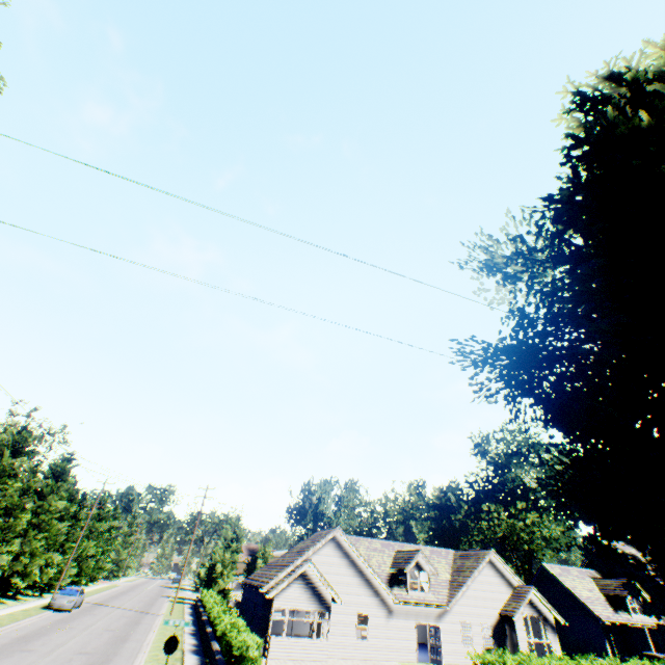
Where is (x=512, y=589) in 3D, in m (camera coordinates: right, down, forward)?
(15.99, 22.80, 29.48)

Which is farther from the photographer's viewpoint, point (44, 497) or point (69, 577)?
point (69, 577)

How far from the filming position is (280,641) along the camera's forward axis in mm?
21422

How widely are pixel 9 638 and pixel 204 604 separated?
21523 millimetres

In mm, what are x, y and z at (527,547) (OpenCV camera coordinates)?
(32996, 36339, 56312)

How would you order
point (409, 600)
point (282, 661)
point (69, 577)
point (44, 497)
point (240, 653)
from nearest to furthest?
point (240, 653)
point (282, 661)
point (409, 600)
point (44, 497)
point (69, 577)

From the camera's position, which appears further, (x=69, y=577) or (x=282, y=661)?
(x=69, y=577)

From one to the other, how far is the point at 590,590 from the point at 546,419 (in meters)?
42.1

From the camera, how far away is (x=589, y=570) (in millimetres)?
38531

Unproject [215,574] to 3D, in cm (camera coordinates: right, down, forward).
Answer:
(-1582, 3270, 4500)

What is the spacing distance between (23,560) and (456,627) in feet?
120

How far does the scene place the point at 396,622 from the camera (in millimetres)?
25125

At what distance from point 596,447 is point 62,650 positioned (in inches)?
1062

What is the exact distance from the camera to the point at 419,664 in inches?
931

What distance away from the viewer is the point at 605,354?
3.89 metres

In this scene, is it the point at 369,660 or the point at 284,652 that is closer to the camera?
the point at 284,652

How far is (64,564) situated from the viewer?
137ft

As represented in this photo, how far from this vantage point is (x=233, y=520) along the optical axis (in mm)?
74000

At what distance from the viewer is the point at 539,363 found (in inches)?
278

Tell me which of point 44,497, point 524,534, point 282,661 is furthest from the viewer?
point 524,534

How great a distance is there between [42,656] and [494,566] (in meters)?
32.4

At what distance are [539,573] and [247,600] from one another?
32.1 meters

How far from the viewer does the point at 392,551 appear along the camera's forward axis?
3150 centimetres
